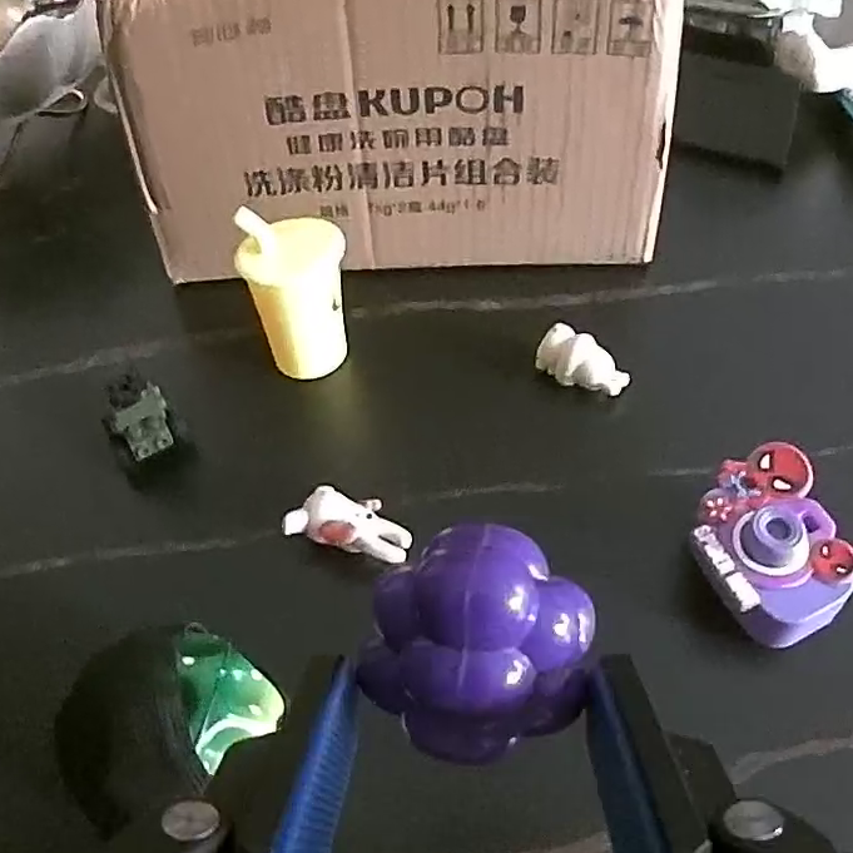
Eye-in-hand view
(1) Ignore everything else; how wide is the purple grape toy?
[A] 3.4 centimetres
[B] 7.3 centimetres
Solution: A
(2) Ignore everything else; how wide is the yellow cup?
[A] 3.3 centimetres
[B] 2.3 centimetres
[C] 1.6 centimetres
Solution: A
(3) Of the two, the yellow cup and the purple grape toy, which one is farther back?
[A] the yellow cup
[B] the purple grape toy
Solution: A
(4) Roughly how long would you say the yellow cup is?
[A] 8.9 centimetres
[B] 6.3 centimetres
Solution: B
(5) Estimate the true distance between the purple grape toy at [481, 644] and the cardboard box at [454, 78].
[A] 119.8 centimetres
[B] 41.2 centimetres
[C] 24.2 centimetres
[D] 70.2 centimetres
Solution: C
